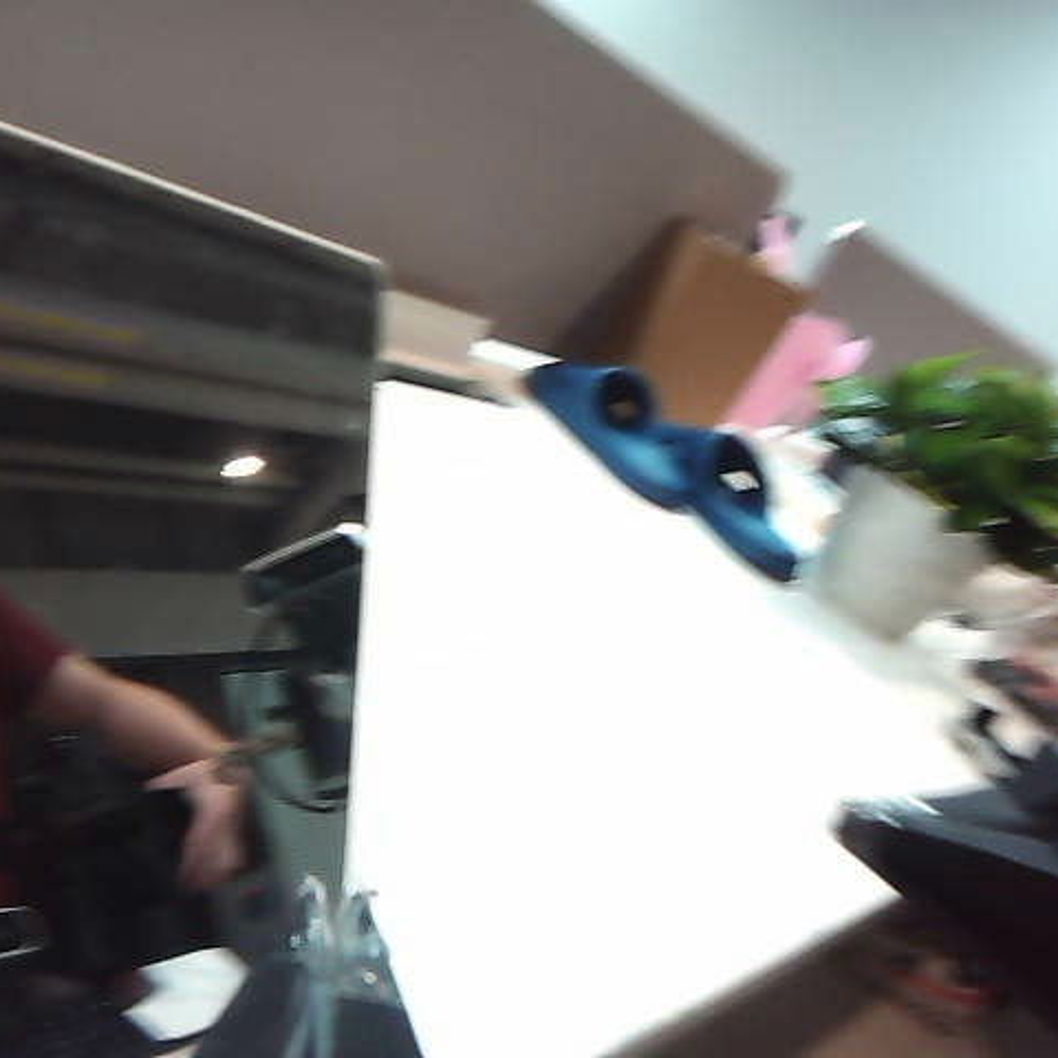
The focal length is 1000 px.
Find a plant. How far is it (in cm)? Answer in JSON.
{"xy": [977, 452], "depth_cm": 84.7}
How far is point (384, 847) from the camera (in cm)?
38.2
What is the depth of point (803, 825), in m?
0.567
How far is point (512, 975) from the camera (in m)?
0.359
